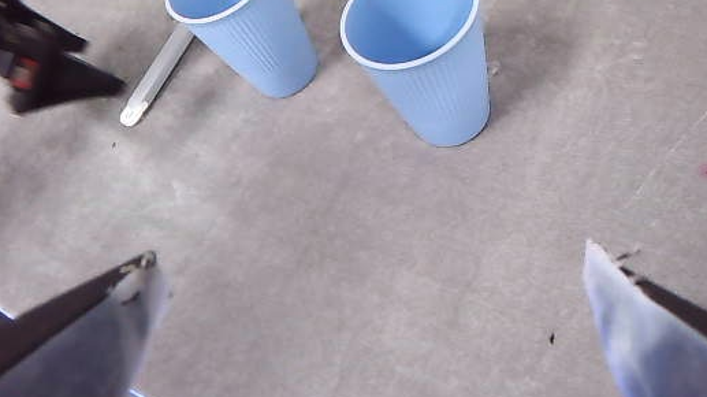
how far do I still have to push forward to be even with the cup at (412, 29)
In inches, please. Roughly is fine. Leave out the unit.
12
is the cup at (412, 29) on the gripper's right side
Yes or no?
yes
